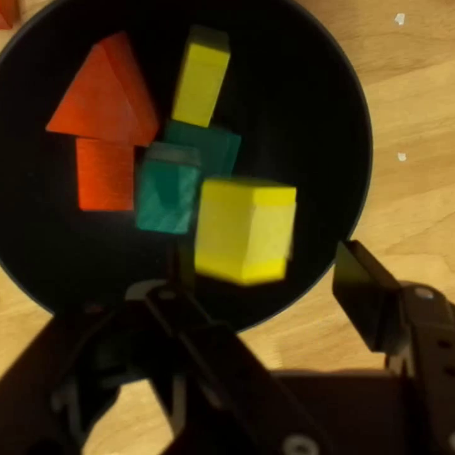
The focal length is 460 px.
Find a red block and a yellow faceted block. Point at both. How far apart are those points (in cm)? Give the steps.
Red block: pixel (103, 157), depth ≈ 21.2 cm
Yellow faceted block: pixel (204, 62), depth ≈ 20.1 cm
Difference across the image ≈ 6.0 cm
Depth difference = 21.2 - 20.1 = 1.1 cm
Distance = √(difference across the image² + depth difference²) = √(6.0² + 1.1²) = 6.1 cm
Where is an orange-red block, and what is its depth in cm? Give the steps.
Pixel: (106, 109)
Edges: (100, 139), (118, 33)
Apparent size = √((118 - 100)² + (139 - 33)²) = 108 px
Physical size ≈ 4.6 cm
Depth = focal length · physical size / apparent size = 460 · 4.6 / 108 = 19.6 cm
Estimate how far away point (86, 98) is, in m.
0.194
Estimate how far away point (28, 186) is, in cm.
22.2
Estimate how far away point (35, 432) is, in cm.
7.9
